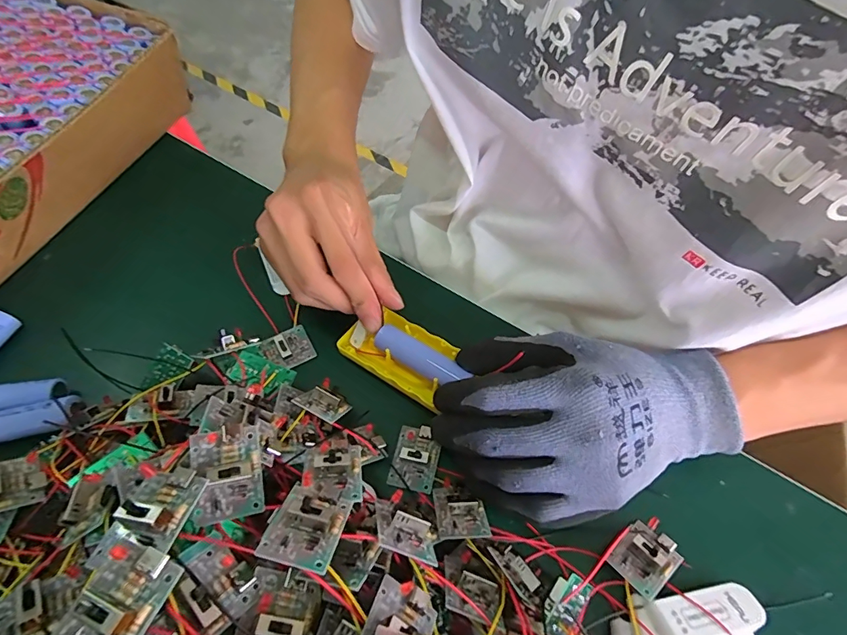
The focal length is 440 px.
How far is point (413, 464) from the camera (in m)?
0.25
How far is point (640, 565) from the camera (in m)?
0.23
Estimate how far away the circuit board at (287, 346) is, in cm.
29.3
